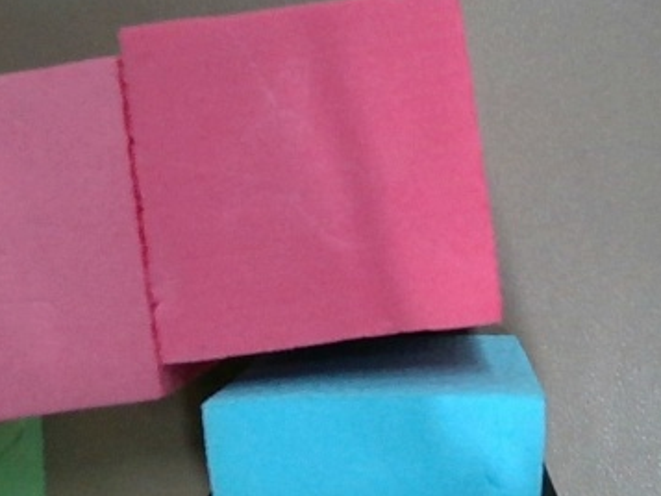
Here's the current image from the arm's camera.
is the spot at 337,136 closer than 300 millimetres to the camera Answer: yes
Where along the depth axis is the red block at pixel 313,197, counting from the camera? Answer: ~125 millimetres
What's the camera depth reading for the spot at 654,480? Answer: ~175 millimetres
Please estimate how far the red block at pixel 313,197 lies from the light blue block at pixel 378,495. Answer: ~52 millimetres
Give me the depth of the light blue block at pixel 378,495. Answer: ~123 millimetres
